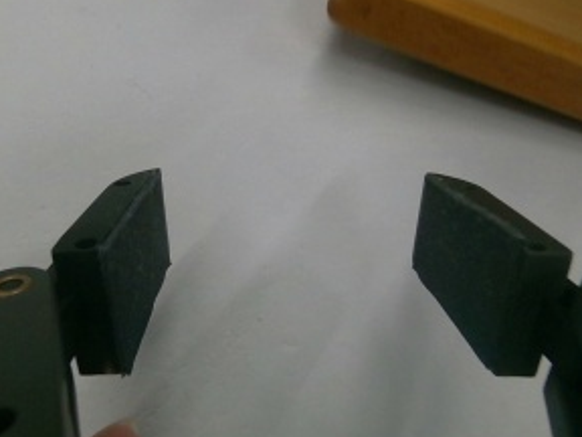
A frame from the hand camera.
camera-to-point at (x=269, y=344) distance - 0.114 m
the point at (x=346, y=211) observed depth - 0.138 m
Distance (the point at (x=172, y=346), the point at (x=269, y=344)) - 0.025 m
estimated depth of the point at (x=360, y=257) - 0.131 m
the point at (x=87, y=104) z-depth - 0.142 m
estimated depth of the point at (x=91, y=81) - 0.147 m
